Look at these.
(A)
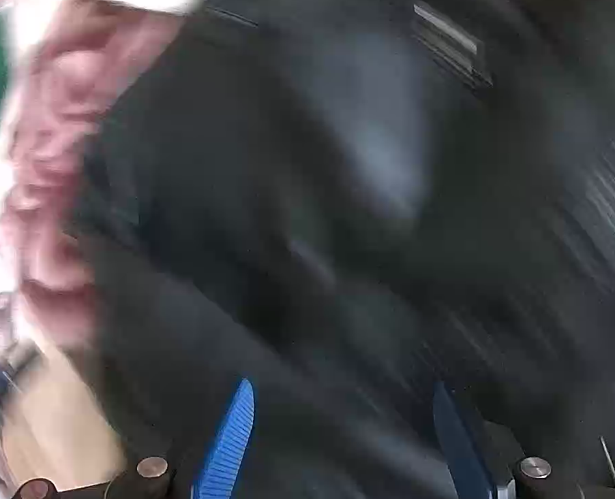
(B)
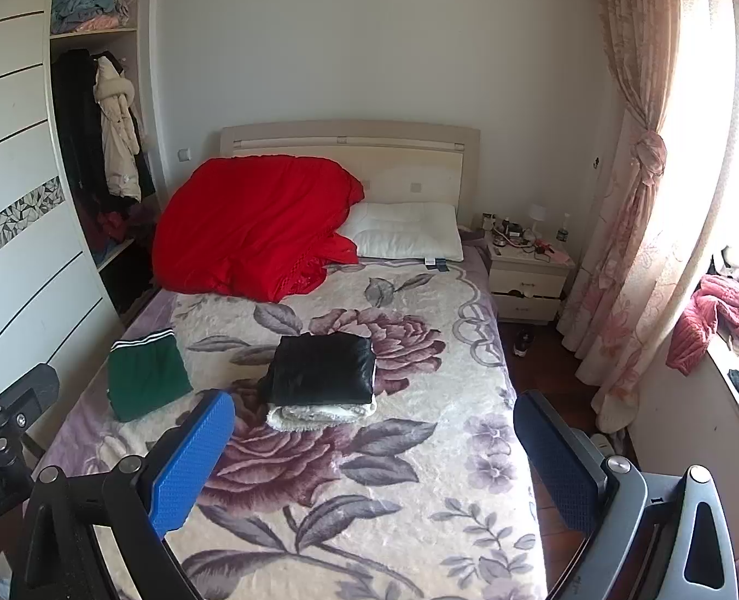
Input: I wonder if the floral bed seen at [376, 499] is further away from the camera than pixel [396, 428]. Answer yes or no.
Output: No.
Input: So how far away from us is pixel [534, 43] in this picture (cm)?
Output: 127.0 centimetres.
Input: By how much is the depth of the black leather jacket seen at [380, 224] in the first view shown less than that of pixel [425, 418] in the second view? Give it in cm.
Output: 75.3 centimetres.
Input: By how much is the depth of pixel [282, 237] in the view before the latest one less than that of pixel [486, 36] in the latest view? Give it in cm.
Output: 105.9 centimetres.
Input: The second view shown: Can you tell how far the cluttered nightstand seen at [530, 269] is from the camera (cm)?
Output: 176.5 centimetres.
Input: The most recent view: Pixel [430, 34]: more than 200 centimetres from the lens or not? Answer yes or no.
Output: No.
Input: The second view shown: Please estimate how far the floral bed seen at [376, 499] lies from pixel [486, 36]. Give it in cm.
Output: 202.8 centimetres.
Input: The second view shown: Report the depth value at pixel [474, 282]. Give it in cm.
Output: 155.6 centimetres.
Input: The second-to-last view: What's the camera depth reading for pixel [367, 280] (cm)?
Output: 22.2 centimetres.
